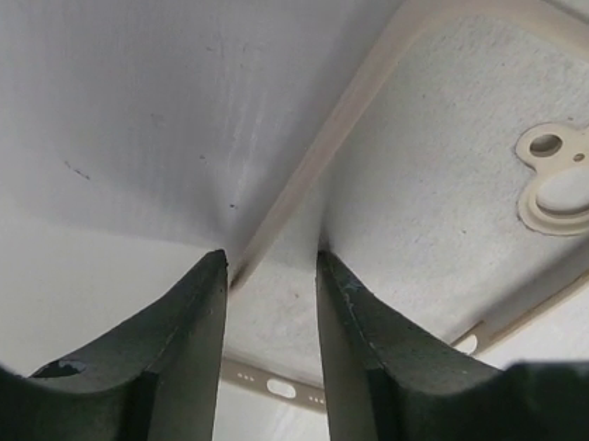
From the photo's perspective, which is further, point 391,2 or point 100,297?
point 100,297

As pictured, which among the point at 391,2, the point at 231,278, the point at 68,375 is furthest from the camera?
the point at 231,278

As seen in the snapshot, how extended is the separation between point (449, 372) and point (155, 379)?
0.122 feet

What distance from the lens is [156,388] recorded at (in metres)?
0.067

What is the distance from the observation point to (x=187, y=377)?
9.0cm

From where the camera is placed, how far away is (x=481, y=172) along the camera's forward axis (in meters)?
0.126

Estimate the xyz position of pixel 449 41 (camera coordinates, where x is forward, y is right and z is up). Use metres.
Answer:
(0.104, 0.029, 0.034)

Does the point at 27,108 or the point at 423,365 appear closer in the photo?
the point at 423,365

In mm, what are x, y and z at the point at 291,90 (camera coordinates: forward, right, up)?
(116, -1, 27)

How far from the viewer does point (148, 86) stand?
0.119 meters

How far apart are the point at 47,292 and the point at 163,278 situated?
4.7 cm

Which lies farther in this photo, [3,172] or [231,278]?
[231,278]

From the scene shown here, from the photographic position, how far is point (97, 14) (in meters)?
0.107

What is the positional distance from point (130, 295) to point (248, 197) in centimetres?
6.6

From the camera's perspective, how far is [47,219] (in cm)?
15.6

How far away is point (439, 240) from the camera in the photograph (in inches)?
5.68

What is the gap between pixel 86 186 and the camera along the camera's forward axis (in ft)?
0.473

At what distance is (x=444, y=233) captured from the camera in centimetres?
14.2

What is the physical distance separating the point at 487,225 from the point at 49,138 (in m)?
0.110

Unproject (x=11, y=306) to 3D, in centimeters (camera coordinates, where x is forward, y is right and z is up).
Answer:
(19.6, -10.2, -3.1)

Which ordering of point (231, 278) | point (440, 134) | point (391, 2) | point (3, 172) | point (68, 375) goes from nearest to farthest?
point (68, 375) < point (391, 2) < point (440, 134) < point (3, 172) < point (231, 278)

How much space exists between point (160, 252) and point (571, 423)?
14.0 cm

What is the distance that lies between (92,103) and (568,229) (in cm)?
11.7
